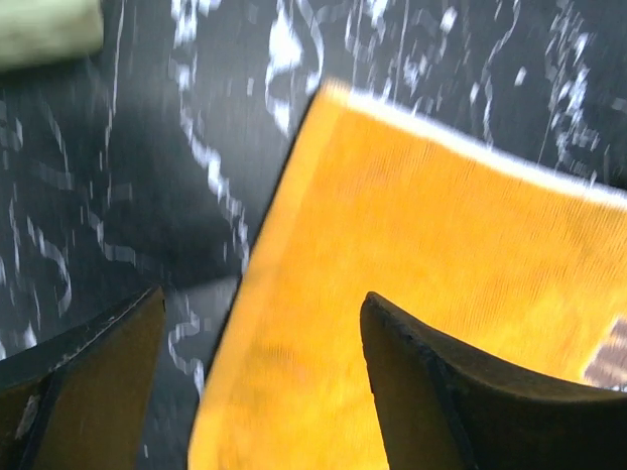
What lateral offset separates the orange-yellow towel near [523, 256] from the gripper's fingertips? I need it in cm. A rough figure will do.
It's 14 cm right.
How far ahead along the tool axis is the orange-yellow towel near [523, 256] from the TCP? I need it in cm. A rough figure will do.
Still 6 cm.
